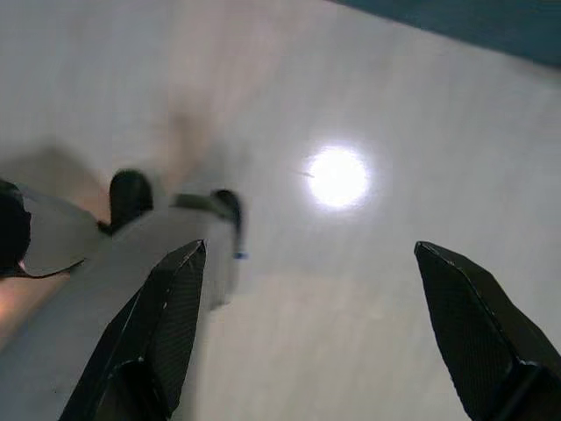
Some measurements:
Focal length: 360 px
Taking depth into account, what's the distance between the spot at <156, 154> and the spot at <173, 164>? Approx. 3.3 centimeters
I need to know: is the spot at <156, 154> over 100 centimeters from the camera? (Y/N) N
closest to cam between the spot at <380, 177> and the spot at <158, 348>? The spot at <158, 348>
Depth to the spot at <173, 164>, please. Approx. 60.0 centimeters
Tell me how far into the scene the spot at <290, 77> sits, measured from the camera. Approx. 57.6 centimeters
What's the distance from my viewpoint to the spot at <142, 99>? Approx. 58.9 centimeters
